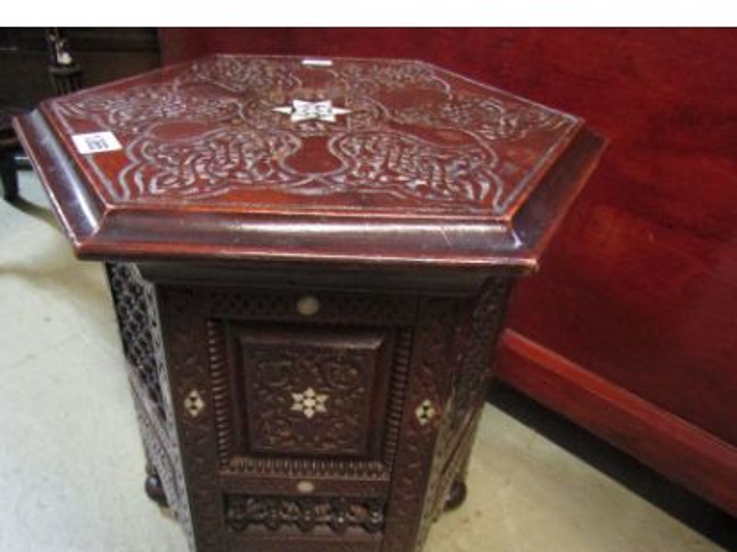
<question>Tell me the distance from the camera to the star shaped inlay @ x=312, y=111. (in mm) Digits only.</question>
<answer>528</answer>
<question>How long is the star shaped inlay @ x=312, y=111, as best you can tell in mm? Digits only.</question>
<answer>50</answer>
